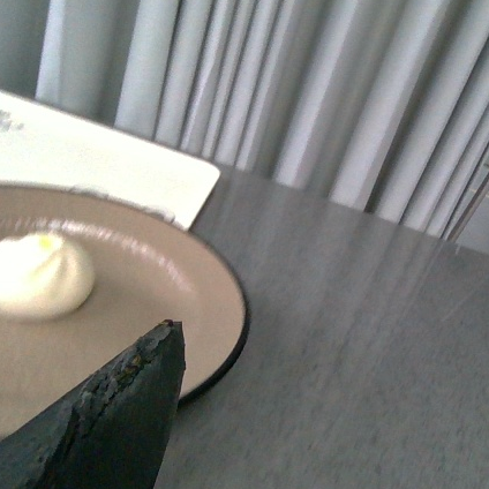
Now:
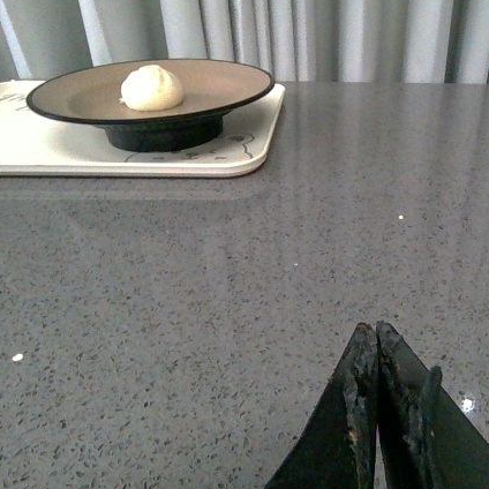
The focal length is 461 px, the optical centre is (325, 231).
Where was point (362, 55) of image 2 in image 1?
[300, 164]
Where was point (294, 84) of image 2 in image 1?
[230, 169]
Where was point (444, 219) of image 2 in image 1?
[320, 359]
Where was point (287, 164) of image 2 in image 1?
hidden
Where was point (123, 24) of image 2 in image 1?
[84, 60]
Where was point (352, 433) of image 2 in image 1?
on the gripper
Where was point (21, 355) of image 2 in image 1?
out of view
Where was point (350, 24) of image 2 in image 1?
[297, 135]
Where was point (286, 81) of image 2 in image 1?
[224, 164]
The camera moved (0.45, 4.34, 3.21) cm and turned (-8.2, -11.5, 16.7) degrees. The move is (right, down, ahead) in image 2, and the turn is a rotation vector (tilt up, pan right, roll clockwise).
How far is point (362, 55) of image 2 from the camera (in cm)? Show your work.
In image 1: (300, 164)
Lens distortion: small
Without the rotation = (300, 164) rotated by (8.2, 11.5, -16.7) degrees = (364, 92)
Disparity in y = 92 - 55 = 37 px
Pixels from centre = 92 - 231 = -139 px
Depth = (focal length * move down - pixels from centre * move ahead) / disparity = (461 * 4.34 - (-139) * 3.21) / 37 = (2000.74 - (-446.19)) / 37 = 2446.93 / 37 = 66.1 cm
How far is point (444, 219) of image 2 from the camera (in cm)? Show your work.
In image 1: (320, 359)
Lens distortion: small
Without the rotation = (320, 359) rotated by (8.2, 11.5, -16.7) degrees = (439, 276)
Disparity in y = 276 - 219 = 57 px
Pixels from centre = 276 - 231 = 45 px
Depth = (focal length * move down - pixels from centre * move ahead) / disparity = (461 * 4.34 - 45 * 3.21) / 57 = (2000.74 - 144.45) / 57 = 1856.29 / 57 = 32.6 cm
